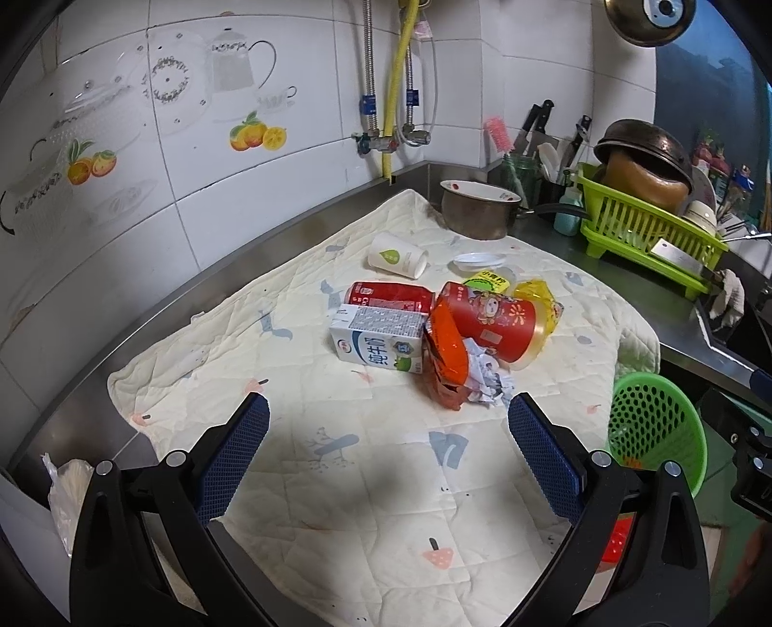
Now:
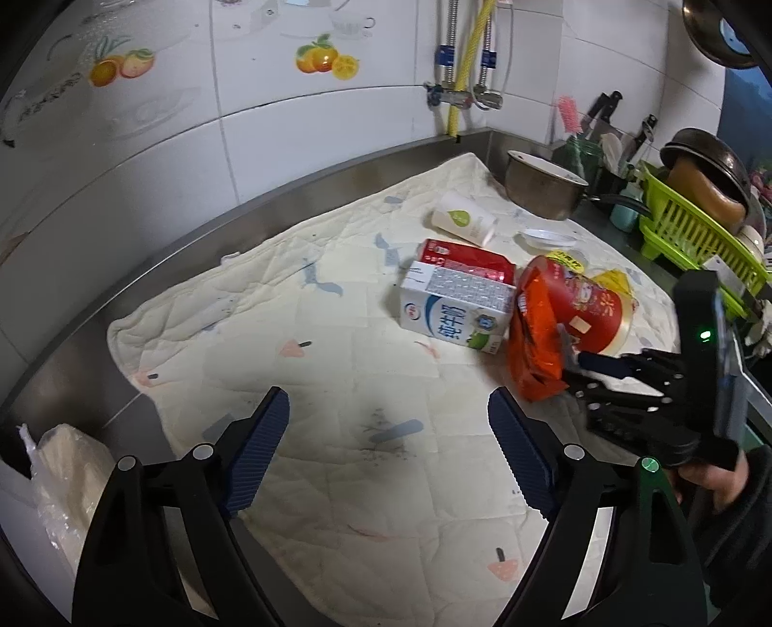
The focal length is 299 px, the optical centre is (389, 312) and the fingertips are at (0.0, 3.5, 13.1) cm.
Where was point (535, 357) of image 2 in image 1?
[443, 371]
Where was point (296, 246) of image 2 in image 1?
[251, 301]
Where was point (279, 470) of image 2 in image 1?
[247, 482]
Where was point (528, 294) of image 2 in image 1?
[432, 318]
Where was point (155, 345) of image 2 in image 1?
[146, 391]
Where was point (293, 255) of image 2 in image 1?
[249, 309]
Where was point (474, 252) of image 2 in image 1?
[395, 288]
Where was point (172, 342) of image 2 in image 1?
[159, 388]
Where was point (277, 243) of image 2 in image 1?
[234, 301]
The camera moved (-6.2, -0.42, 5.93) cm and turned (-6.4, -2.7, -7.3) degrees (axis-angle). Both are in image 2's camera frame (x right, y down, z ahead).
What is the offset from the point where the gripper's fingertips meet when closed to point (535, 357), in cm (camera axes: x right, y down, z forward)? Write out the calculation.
In image 1: (443, 371)
Lens distortion: too large to triangulate
Depth by eye ≈ 21.5 cm
Right of the camera ≈ 11.6 cm
Down from the camera ≈ 3.6 cm
Offset = (right, down, depth) − fingertips = (11.6, 3.6, 21.5) − (0.0, 3.5, 13.1) = (11.6, 0.1, 8.4) cm
Between the fingers? no
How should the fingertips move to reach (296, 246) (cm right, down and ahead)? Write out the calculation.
In image 1: (251, 301)
Lens distortion: too large to triangulate
Depth by eye ≈ 34.4 cm
Right of the camera ≈ -11.2 cm
Down from the camera ≈ -7.9 cm
Offset = (right, down, depth) − fingertips = (-11.2, -7.9, 34.4) − (0.0, 3.5, 13.1) = (-11.2, -11.4, 21.3) cm
Between the fingers? no
